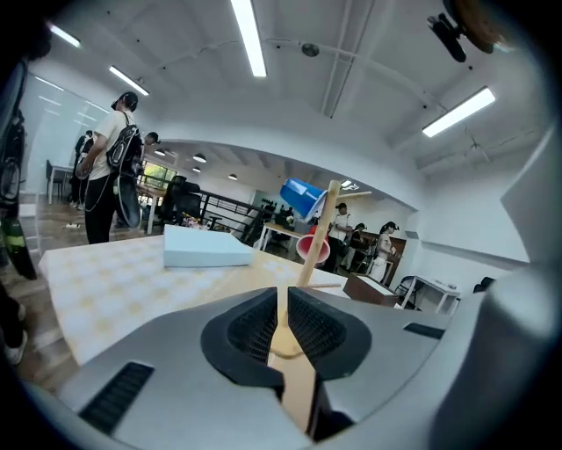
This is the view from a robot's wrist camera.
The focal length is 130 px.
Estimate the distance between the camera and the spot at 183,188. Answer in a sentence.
It's roughly 1.84 m from the lens.
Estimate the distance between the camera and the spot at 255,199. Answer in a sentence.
It's roughly 5.18 m from the lens.
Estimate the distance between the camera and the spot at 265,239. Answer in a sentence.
It's roughly 3.34 m from the lens.
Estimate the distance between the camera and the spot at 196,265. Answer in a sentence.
It's roughly 0.38 m from the lens.
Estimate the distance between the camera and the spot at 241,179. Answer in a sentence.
It's roughly 5.05 m from the lens.
